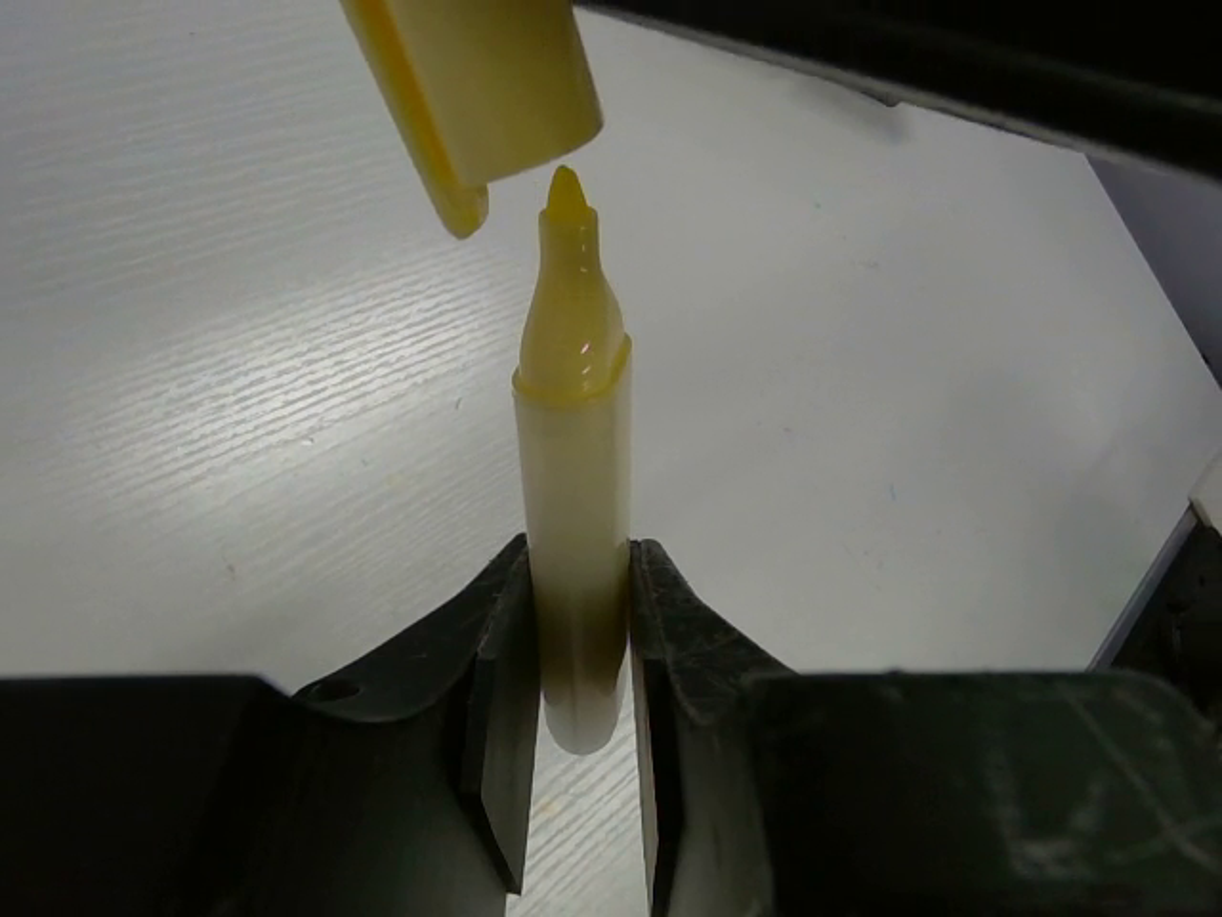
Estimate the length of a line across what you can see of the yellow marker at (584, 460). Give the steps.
True span ≈ 1.5 cm
Edge pixels: (521, 459), (629, 461)
Span in pixels = √((629 - 521)² + (461 - 459)²) = 108 px
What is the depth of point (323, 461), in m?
0.230
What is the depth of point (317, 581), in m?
0.221
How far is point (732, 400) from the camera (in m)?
0.316
